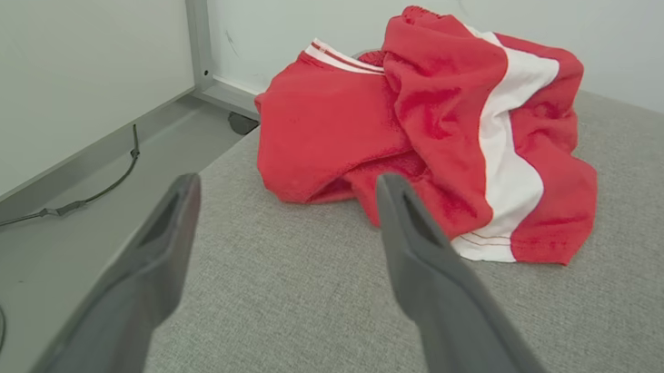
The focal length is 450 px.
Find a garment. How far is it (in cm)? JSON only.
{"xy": [430, 125], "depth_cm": 28.9}
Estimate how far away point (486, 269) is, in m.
0.27
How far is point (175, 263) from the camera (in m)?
0.09
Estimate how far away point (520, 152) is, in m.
0.29
